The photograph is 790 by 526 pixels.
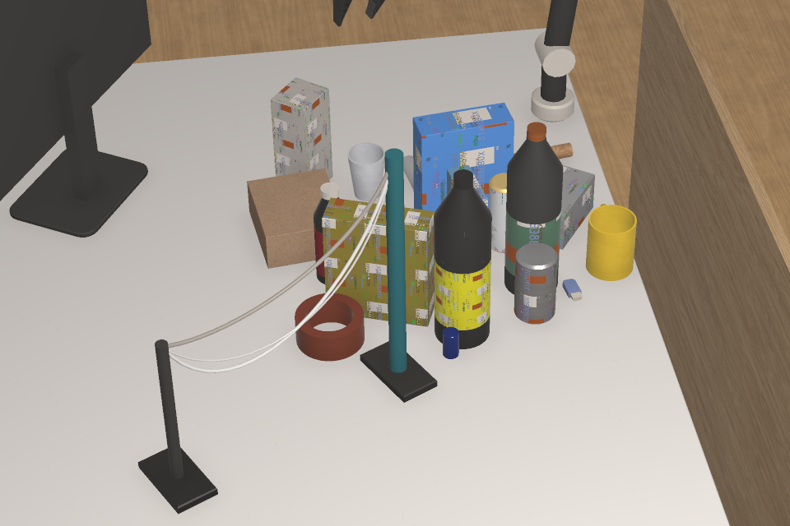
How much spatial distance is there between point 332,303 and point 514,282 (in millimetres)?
300

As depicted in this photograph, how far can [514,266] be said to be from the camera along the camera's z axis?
317.8 centimetres

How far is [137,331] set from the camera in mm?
3161

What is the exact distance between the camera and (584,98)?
191.42 inches

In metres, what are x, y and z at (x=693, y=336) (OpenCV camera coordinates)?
(0.559, 0.138, 3.698)

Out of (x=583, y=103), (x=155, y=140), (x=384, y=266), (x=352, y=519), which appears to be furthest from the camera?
(x=583, y=103)

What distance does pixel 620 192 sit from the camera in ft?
14.98

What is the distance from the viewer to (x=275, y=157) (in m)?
3.40

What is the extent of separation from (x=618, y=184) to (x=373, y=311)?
5.095 ft

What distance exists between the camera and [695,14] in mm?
5148

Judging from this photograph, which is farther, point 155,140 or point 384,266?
point 155,140

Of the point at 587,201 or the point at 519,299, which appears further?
the point at 587,201

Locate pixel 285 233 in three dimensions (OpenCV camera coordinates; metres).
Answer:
(-0.179, -0.048, 3.241)

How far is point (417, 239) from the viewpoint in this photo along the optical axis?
119.97 inches

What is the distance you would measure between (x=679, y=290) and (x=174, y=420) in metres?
1.30

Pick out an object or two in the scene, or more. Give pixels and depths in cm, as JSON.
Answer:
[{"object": "bottle", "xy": [532, 199], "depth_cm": 307.7}]

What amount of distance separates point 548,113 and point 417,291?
60.6 cm

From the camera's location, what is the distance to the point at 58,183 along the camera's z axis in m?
3.45
